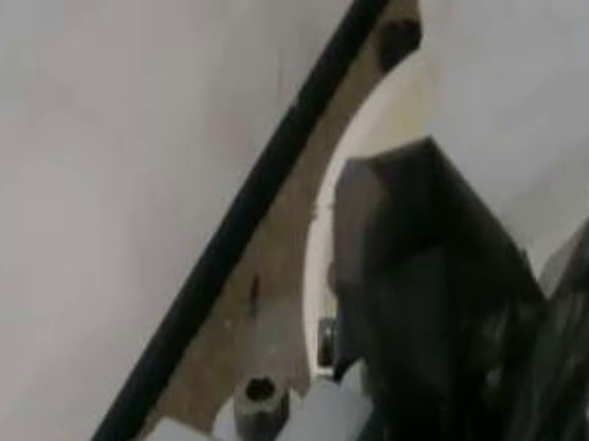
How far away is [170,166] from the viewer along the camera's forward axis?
51.7 centimetres

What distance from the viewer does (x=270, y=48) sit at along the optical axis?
1.852ft

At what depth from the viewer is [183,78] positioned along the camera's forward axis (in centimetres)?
49.0

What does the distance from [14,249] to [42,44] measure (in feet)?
0.349

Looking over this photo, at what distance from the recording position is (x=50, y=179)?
42.4cm

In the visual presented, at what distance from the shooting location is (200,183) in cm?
55.6

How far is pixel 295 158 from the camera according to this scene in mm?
656

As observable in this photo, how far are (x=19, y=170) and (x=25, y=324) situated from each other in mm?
96

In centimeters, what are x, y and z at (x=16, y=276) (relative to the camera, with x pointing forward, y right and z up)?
(43.4, -18.5, -2.8)

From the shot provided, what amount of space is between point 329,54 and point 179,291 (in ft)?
0.767

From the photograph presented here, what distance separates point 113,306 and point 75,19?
198mm

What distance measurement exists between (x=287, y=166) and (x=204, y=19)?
195mm

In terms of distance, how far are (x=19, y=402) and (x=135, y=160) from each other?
0.517 ft

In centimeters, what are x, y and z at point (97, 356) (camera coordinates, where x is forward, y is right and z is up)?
(53.4, -16.2, -8.5)

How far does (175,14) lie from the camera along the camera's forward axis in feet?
1.500

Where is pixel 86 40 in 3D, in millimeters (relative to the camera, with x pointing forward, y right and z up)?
(406, -131, 86)

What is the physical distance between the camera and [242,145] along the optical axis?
585 mm

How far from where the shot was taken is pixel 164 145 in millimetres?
501
